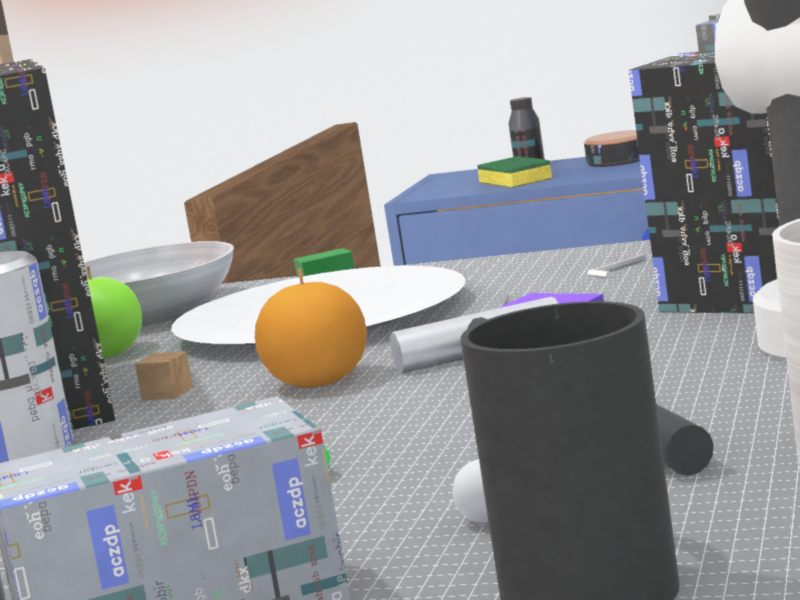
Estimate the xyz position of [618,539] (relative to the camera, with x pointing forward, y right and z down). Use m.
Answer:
(0.655, 0.084, 0.092)

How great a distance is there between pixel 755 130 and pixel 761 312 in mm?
137

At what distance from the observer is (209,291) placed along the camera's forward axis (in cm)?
136.3

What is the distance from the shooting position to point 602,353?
0.64 meters

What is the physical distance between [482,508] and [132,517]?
0.17m

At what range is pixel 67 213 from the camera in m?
1.05

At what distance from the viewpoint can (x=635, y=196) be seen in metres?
2.12

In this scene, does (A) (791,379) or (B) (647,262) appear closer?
(A) (791,379)

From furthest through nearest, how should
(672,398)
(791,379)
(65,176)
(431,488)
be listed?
(65,176), (672,398), (431,488), (791,379)

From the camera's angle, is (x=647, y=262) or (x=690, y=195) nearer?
(x=690, y=195)

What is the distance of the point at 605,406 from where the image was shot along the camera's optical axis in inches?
25.36

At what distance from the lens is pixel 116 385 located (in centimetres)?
117.9

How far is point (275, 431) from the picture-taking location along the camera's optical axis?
71.4 centimetres

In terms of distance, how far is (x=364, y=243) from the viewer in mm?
3700

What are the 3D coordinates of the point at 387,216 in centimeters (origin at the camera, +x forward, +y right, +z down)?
(223.4, -1.6, -10.9)

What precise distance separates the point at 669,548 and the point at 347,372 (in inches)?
16.97
